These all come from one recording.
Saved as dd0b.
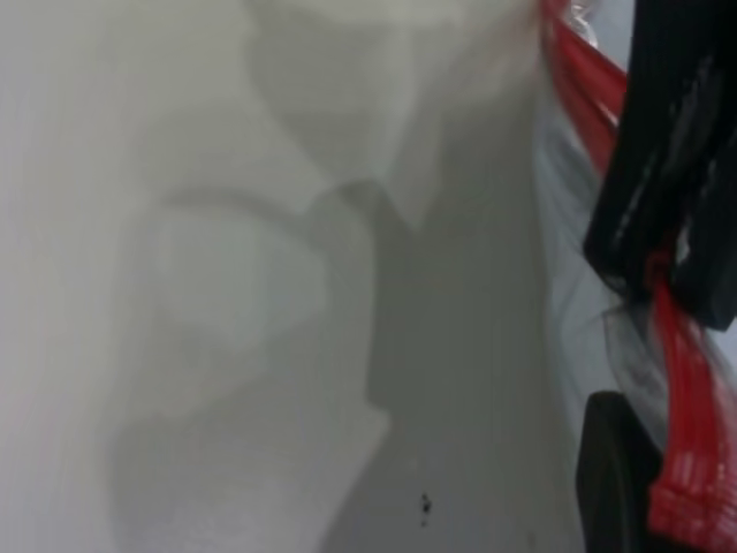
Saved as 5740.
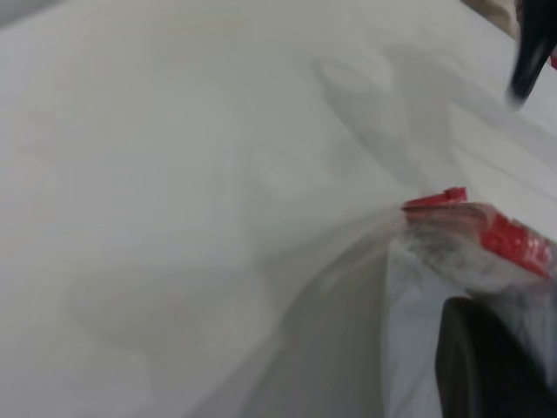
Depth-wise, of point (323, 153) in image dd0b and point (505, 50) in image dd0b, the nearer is point (323, 153) in image dd0b.
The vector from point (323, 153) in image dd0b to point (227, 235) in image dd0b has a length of 44mm.
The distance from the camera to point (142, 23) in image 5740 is 366mm.
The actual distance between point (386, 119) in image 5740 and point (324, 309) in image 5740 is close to 212mm.
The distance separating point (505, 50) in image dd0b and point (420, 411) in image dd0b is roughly 142mm.
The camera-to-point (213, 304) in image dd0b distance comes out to 196mm.
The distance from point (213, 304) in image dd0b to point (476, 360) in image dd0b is 80mm.
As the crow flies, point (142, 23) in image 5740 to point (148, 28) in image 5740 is 5mm.
